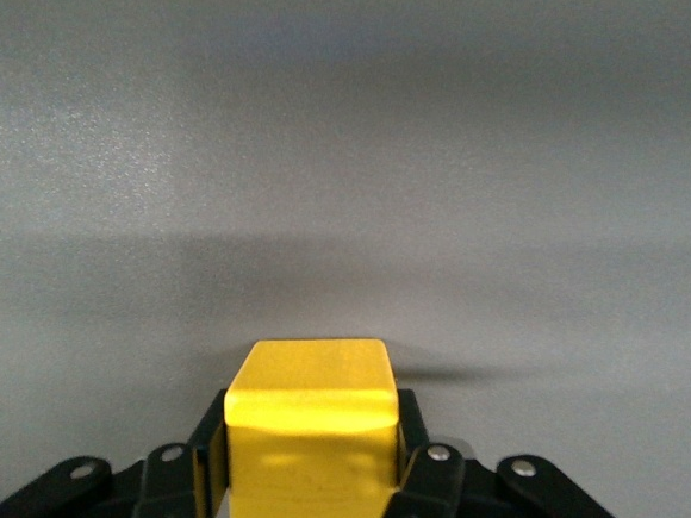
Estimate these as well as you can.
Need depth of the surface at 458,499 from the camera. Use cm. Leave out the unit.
9.7
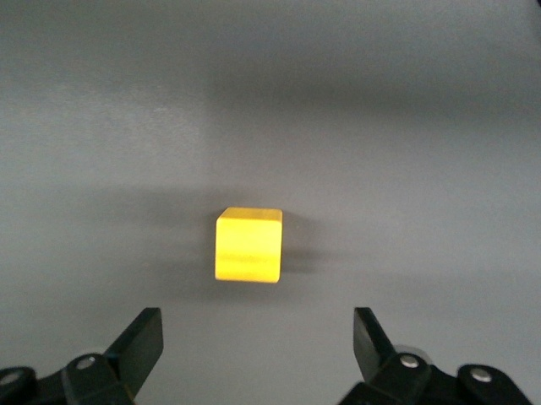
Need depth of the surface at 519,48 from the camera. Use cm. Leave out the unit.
27.0
